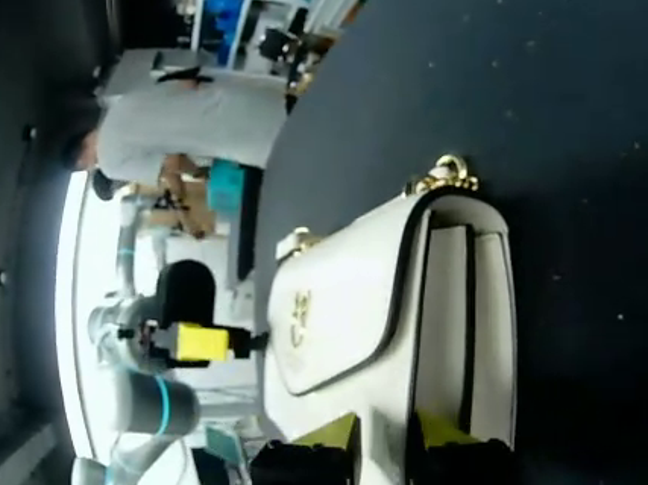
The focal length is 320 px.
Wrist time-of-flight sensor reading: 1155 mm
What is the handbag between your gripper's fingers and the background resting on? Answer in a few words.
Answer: On a dark surface
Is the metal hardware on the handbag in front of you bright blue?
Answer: No, the metal hardware on the handbag is gold-coloured.
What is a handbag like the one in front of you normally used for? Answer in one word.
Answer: Carrying
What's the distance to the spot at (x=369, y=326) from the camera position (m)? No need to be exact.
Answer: 0.11 m
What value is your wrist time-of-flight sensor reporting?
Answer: Your wrist time-of-flight sensor is reporting 1155 mm.
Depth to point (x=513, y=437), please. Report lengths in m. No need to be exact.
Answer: 0.09 m
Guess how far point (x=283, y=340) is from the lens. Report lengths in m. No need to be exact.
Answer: 0.20 m
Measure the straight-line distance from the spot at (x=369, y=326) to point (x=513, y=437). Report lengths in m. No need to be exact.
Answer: 0.07 m
